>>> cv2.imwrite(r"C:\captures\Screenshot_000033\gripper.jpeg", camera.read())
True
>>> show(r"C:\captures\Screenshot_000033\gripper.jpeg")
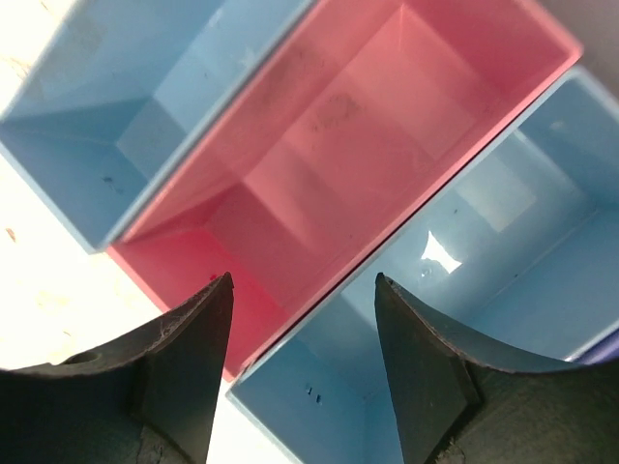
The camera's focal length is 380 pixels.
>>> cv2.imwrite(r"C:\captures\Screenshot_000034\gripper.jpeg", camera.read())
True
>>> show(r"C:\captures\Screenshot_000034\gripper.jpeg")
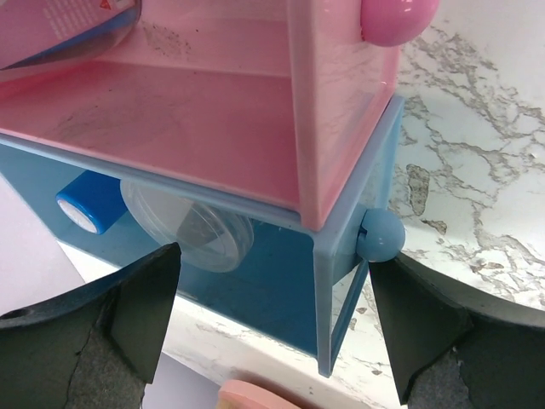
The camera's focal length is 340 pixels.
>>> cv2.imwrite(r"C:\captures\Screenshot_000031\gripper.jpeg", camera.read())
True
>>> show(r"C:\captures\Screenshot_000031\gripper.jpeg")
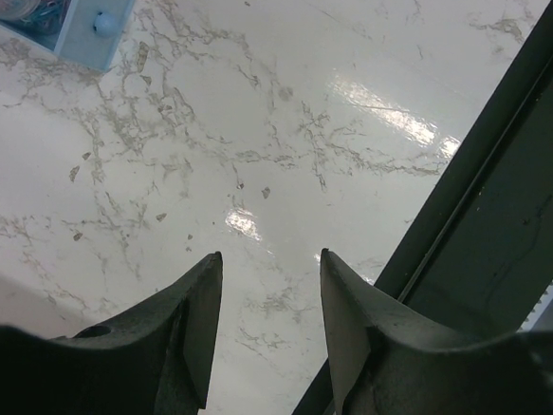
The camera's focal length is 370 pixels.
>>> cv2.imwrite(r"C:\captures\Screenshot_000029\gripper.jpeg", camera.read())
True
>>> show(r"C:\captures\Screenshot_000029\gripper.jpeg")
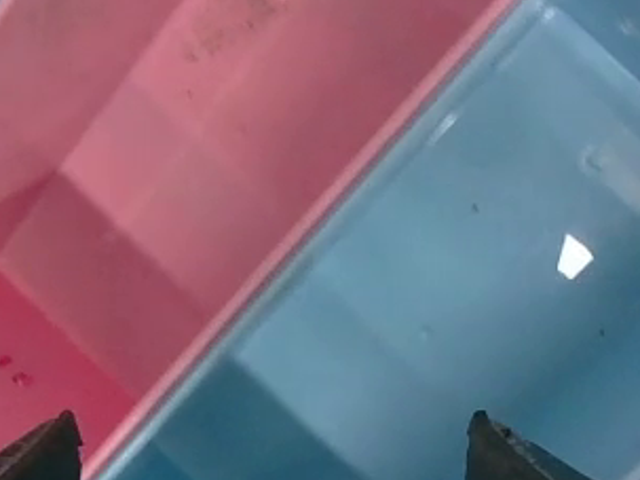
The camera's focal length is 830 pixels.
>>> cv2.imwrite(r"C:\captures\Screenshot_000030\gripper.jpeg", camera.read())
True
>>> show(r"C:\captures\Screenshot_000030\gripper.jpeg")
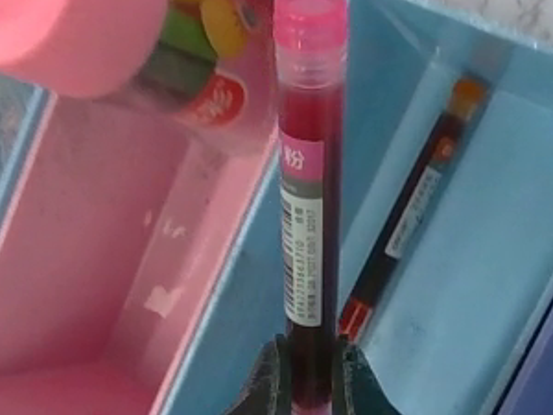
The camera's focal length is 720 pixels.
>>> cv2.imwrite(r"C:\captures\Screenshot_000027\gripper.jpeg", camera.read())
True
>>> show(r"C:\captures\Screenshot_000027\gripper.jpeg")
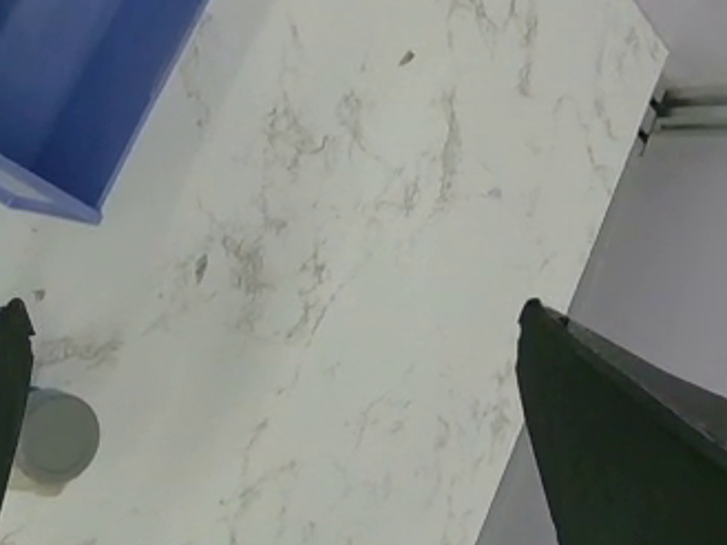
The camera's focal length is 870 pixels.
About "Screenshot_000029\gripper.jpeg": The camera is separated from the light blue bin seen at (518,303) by 21.7 centimeters.
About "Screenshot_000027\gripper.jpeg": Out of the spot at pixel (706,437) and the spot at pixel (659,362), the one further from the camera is the spot at pixel (659,362).
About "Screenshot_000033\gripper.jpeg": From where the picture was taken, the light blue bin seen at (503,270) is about 19.4 centimeters away.
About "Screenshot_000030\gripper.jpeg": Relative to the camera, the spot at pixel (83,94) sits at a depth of 16.5 centimeters.
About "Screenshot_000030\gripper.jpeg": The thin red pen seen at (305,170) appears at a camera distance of 10.6 centimeters.
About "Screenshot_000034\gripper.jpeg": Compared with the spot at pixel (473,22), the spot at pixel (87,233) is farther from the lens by 8.2 centimeters.
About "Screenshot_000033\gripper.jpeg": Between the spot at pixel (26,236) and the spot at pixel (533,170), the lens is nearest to the spot at pixel (533,170).
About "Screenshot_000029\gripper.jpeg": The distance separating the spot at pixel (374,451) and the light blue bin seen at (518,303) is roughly 5.6 centimeters.
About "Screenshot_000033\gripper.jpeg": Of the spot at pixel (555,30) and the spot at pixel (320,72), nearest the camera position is the spot at pixel (555,30).
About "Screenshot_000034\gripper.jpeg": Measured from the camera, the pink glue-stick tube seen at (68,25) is 12.0 centimeters away.
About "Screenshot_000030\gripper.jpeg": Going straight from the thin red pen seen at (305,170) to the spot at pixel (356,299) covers 13.2 centimeters.
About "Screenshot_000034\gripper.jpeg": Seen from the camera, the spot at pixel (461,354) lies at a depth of 7.4 centimeters.
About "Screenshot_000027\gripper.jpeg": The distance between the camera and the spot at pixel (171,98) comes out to 39.1 centimeters.
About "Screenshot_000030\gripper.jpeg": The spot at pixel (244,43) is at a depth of 19.2 centimeters.
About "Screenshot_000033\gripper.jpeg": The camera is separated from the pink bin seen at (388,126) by 19.4 centimeters.
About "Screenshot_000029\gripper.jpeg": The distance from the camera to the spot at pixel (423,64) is 21.3 centimeters.
